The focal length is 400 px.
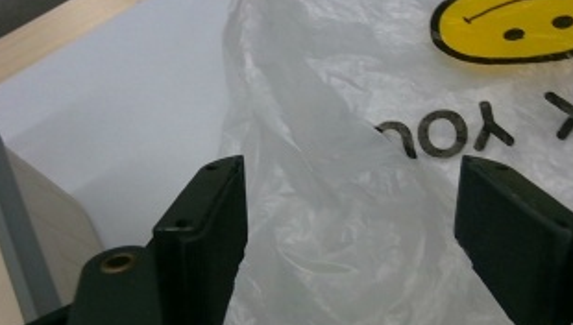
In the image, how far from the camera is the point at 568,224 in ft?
0.221

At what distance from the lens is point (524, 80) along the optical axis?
0.223 meters

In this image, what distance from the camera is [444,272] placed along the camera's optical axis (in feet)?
0.616

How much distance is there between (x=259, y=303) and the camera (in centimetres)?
20.1

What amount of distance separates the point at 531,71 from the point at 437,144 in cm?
7.5

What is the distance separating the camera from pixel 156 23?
0.335m

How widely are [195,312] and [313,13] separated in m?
0.247

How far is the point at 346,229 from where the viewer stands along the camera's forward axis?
0.209m

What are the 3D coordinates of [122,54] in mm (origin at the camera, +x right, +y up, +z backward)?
(-127, 85, -323)

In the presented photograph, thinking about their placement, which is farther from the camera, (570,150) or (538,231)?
(570,150)

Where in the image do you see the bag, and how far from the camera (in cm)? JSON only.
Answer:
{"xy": [409, 213], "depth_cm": 20.6}

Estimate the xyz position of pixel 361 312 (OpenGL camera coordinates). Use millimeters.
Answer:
(36, -71, -188)

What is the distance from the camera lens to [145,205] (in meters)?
0.247

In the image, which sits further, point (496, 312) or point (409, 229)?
point (409, 229)

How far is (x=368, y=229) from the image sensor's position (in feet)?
0.678

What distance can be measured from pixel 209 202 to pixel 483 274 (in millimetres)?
65

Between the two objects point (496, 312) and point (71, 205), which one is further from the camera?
point (71, 205)

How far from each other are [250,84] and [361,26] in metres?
0.085
